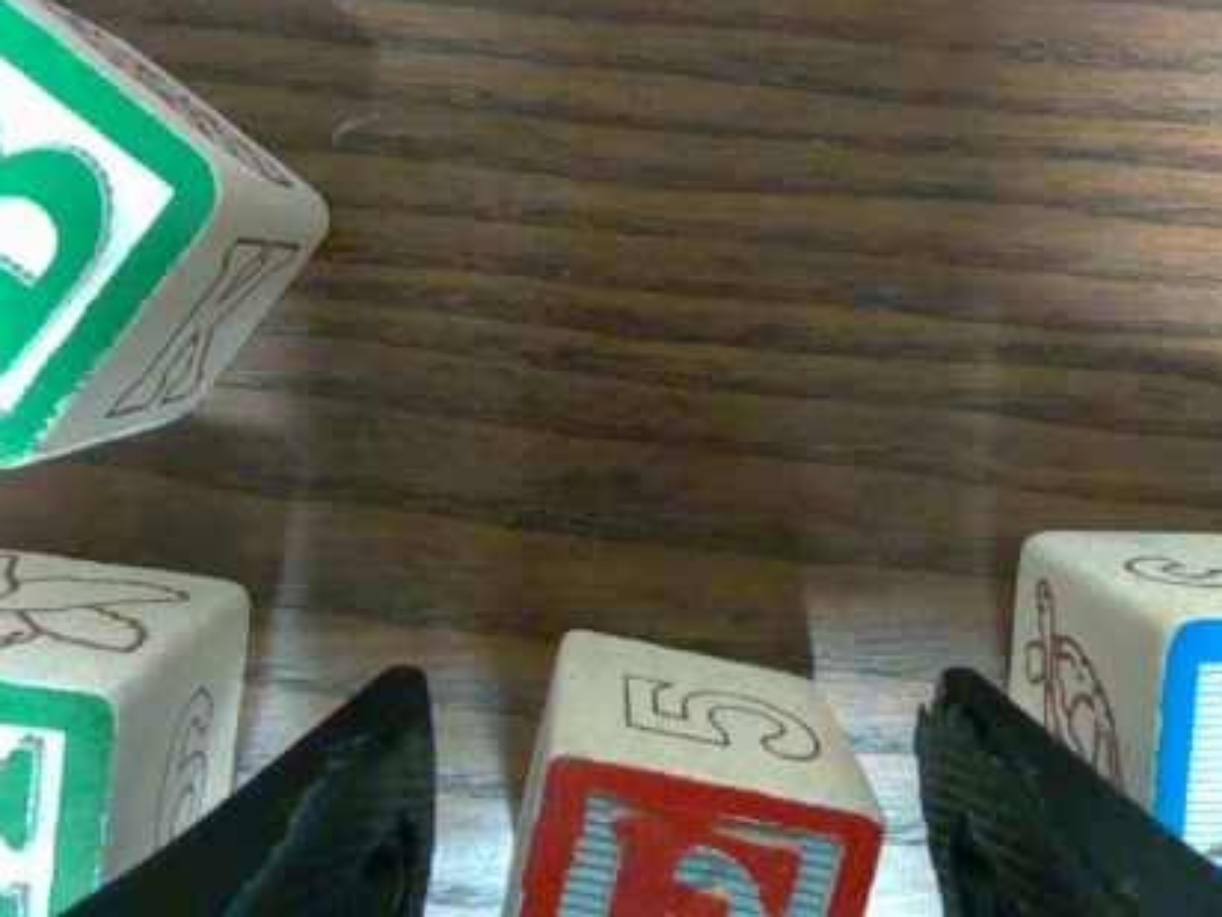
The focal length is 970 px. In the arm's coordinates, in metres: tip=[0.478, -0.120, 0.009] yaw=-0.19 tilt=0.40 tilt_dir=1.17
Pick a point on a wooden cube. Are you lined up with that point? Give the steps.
Wooden cube: at (701, 811)
Going straight down, the gripper lands at: (661, 725)
Offset right in the image ≈ 0.001 m
Offset up in the image ≈ -0.001 m
Image right, in the arm's axes = (cos(yaw), sin(yaw)) = (cos(-0.19), sin(-0.19)) = (0.982, -0.189)
Image up, in the arm's axes = (-sin(yaw), cos(yaw)) = (0.189, 0.982)
Move = offset right * image right + offset up * image up = 0.001 * (0.982, -0.189) + (-0.001) * (0.189, 0.982) = (0.001, -0.001) m
Goal = tip + move = (0.478, -0.120) + (0.001, -0.001) = (0.479, -0.121) m
Distance to move = sqrt(0.001^2 + (-0.001)^2) = 0.001 m
Lined up (within 0.02 m)? 0.001 < 0.02, so yes
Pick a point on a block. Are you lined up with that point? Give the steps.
Block: at (16, 232)
Going straight down, the gripper lands at: (661, 725)
Offset right in the image ≈ -0.052 m
Offset up in the image ≈ 0.046 m
Image right, in the arm's axes = (cos(yaw), sin(yaw)) = (cos(-0.19), sin(-0.19)) = (0.982, -0.189)
Image up, in the arm's axes = (-sin(yaw), cos(yaw)) = (0.189, 0.982)
Move = offset right * image right + offset up * image up = -0.052 * (0.982, -0.189) + 0.046 * (0.189, 0.982) = (-0.042, 0.055) m
Goal = tip + move = (0.478, -0.120) + (-0.042, 0.055) = (0.436, -0.065) m
Distance to move = sqrt((-0.042)^2 + 0.055^2) = 0.069 m
Lined up (within 0.02 m)? 0.069 >= 0.02, so no
